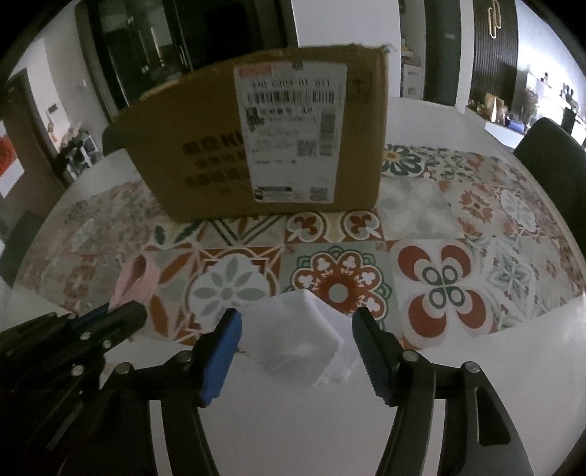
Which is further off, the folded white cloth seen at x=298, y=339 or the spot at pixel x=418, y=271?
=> spot at pixel x=418, y=271
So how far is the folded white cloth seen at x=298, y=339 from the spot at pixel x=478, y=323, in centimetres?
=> 14.7
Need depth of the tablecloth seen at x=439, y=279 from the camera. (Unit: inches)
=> 6.4
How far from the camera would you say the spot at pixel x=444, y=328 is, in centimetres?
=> 13.7
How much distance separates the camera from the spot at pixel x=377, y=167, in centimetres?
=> 17.1
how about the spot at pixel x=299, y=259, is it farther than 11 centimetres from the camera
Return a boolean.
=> true
